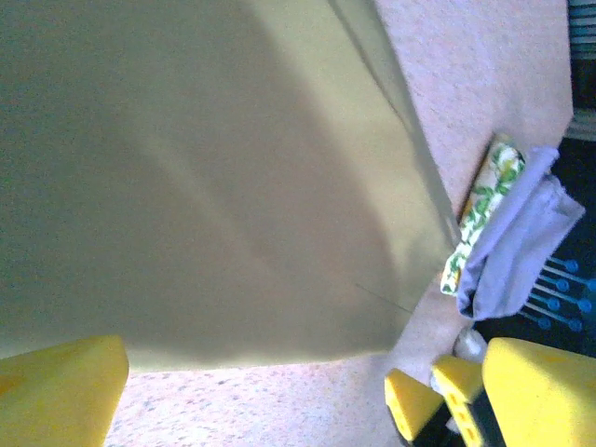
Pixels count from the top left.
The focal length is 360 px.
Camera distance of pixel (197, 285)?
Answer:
Approx. 0.204 m
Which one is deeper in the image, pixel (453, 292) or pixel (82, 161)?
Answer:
Pixel (453, 292)
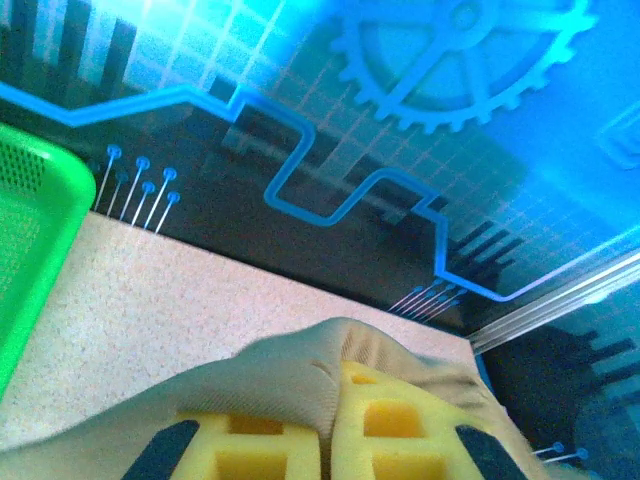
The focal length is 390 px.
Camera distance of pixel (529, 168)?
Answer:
Approx. 0.573 m
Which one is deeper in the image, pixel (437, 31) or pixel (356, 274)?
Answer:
Pixel (356, 274)
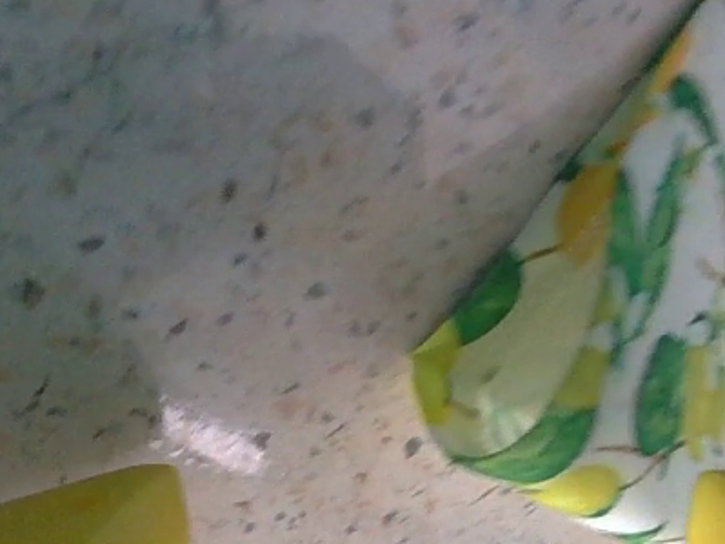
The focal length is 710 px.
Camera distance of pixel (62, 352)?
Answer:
Approx. 0.092 m
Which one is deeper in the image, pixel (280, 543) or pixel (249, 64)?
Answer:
Pixel (280, 543)
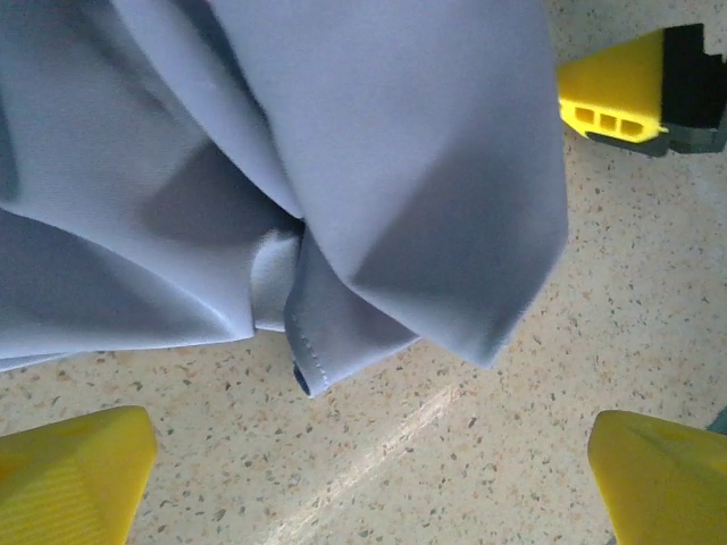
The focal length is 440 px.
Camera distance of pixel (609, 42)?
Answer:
Approx. 0.268 m
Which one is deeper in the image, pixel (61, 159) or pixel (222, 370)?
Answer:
Pixel (222, 370)
